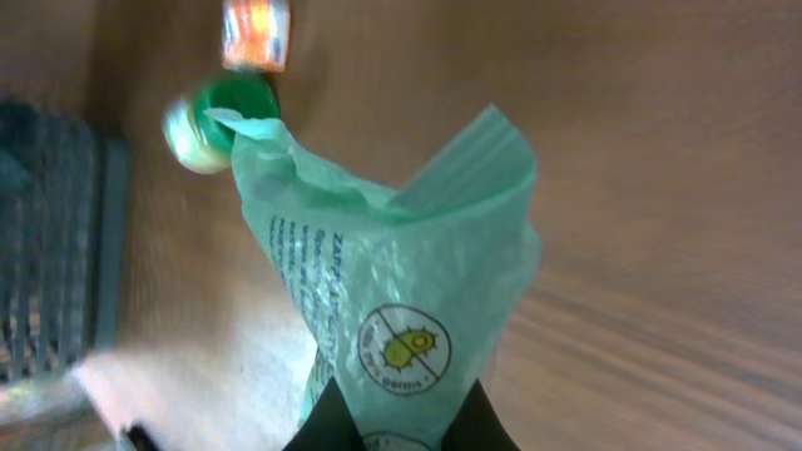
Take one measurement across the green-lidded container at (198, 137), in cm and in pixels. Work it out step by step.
Physical span ≈ 10.0 cm
Opposite edges: (173, 150), (273, 93)
Span in pixels = √((273 - 173)² + (150 - 93)²) = 115 px
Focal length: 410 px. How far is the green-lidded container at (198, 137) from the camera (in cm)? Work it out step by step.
Distance from the camera = focal length × physical span / span in pixels = 410 × 10.0 / 115 = 35.7 cm
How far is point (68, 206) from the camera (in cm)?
53.8
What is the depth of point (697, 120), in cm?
17.9
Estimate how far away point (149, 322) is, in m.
0.529
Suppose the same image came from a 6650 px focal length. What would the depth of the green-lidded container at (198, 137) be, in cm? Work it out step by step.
Distance from the camera = focal length × physical span / span in pixels = 6650 × 10.0 / 115 = 578.3 cm
